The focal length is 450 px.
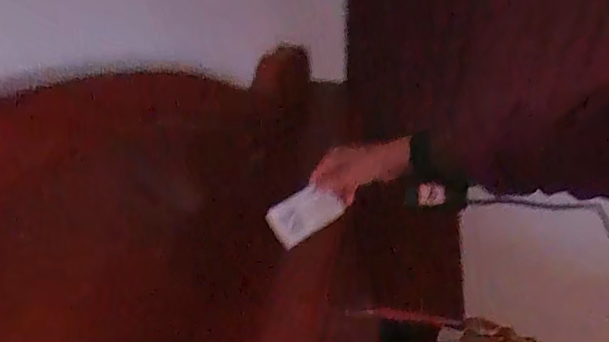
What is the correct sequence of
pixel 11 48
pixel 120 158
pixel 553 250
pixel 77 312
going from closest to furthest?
pixel 11 48 < pixel 120 158 < pixel 77 312 < pixel 553 250

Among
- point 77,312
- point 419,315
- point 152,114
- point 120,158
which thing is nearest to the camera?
point 152,114

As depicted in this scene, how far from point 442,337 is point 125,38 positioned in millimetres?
711

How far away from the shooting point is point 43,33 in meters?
0.427

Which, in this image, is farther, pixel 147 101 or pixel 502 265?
pixel 502 265

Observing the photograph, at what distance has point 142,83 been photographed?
18.90 inches

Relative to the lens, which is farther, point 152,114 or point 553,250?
point 553,250

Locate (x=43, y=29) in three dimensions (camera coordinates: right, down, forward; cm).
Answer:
(-24.4, -13.2, 42.0)

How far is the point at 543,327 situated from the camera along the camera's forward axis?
3.239 feet

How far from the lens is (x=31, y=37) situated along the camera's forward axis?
0.438 m

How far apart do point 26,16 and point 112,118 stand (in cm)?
15.0

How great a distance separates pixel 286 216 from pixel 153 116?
0.670ft

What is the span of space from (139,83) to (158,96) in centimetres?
2.8

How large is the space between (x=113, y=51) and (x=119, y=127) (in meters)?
0.146

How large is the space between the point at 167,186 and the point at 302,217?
8.91 inches

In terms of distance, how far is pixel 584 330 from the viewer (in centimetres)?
96.4

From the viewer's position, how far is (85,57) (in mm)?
446

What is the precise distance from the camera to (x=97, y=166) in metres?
0.597

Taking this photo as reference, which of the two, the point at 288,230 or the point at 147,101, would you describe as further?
the point at 288,230

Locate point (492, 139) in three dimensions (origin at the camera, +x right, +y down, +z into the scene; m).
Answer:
(0.265, -0.044, 0.629)

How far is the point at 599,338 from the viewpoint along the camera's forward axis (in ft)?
3.116

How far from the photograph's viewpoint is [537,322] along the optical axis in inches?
38.92

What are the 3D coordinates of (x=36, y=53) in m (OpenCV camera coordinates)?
(-0.273, -0.120, 0.459)
